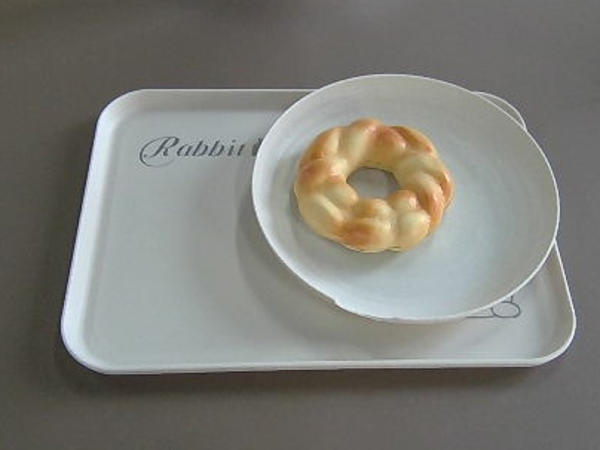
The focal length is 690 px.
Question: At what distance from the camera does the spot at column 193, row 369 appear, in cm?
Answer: The camera is 39 centimetres from the spot at column 193, row 369.

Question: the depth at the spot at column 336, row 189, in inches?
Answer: Depth: 17 inches.

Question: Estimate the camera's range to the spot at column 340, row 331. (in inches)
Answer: Its depth is about 16 inches.

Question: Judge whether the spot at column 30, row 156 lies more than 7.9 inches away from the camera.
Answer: Yes.

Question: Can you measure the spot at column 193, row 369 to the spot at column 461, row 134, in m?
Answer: Just about 0.25 metres.

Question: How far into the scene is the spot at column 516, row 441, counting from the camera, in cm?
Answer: It's about 38 centimetres away.

